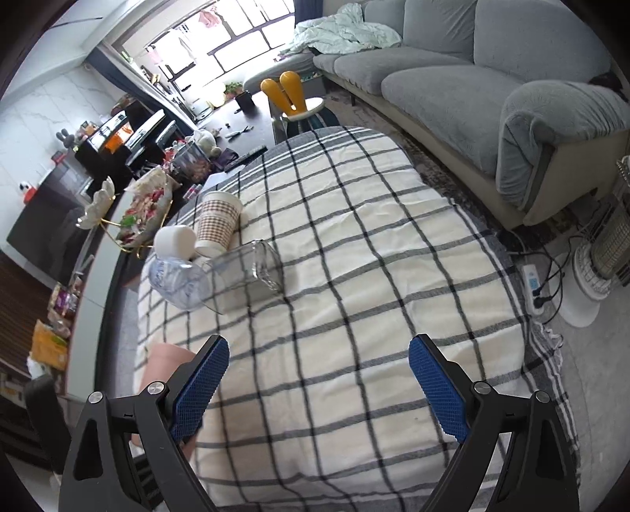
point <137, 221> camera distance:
630 mm
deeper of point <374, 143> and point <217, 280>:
point <374, 143>
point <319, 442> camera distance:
193 mm
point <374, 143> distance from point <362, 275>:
257 mm
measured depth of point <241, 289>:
288 mm
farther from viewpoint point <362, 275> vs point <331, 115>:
point <331, 115>
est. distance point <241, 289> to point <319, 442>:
197 mm
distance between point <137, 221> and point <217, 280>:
616 mm
